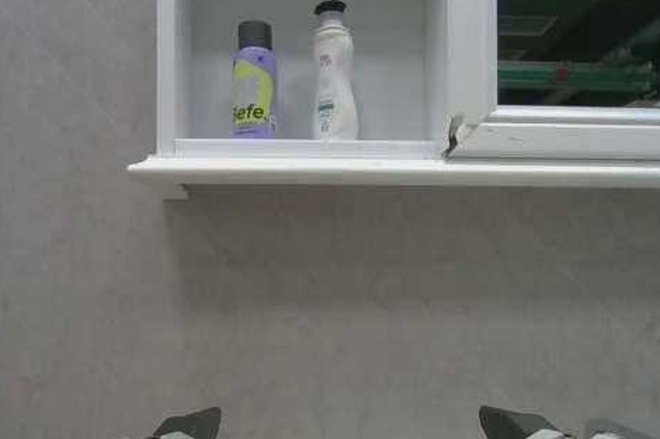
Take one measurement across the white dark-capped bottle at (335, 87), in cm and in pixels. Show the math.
Physical span ~ 13.9 cm
Opposite edges: (335, 0), (335, 139)
Span in pixels = 139 - 0 = 139 px
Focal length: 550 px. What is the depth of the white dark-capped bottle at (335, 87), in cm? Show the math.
Distance = focal length * physical span / span in pixels = 550 * 13.9 / 139 = 55.0 cm
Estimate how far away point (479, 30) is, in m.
0.519
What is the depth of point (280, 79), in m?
0.626
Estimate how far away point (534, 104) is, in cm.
56.5
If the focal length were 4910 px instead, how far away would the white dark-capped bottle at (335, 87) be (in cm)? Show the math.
Distance = focal length * physical span / span in pixels = 4910 * 13.9 / 139 = 491.0 cm
